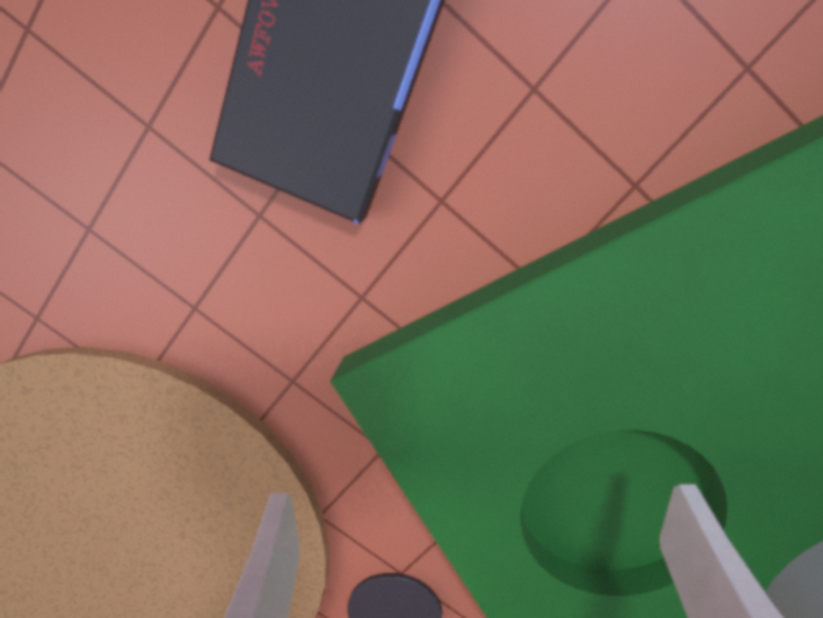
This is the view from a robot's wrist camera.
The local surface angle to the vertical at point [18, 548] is 90 deg.
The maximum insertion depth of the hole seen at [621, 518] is 0.8 cm.
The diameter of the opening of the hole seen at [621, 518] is 4.3 cm.
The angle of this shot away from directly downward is 20 deg.
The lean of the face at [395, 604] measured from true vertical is 90 deg.
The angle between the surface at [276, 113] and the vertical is 90 deg.
